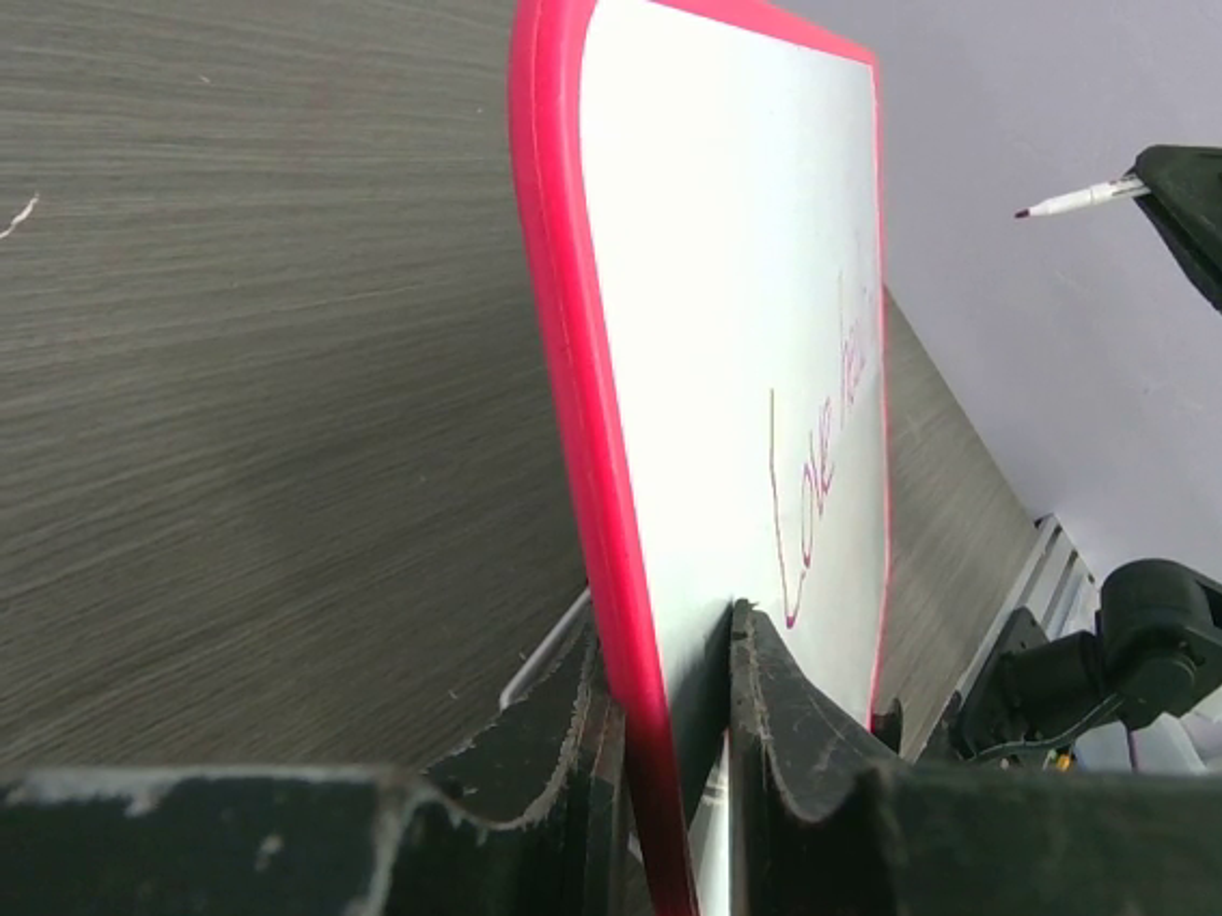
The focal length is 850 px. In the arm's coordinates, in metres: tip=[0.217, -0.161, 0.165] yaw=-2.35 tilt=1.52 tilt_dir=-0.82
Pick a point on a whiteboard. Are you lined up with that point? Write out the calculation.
Whiteboard: at (705, 238)
Where the gripper would land if it went straight down: (672, 625)
Gap right in the picture ~ -0.031 m (measured parallel to the ground, though from here the point appears right of the landing spot)
Gap up in the picture ~ 0.038 m
Picture right, in the arm's axes = (cos(yaw), sin(yaw)) = (cos(-2.35), sin(-2.35)) = (-0.703, -0.711)
Picture up, in the arm's axes = (-sin(yaw), cos(yaw)) = (0.711, -0.703)
Move = gap right * picture right + gap up * picture up = -0.031 * (-0.703, -0.711) + 0.038 * (0.711, -0.703) = (0.049, -0.005) m
Goal = tip + move = (0.217, -0.161) + (0.049, -0.005) = (0.266, -0.166) m
Distance to move = sqrt(0.049**2 + (-0.005)**2) = 0.049 m
Lined up (within 0.02 m)? 0.049 >= 0.02, so no
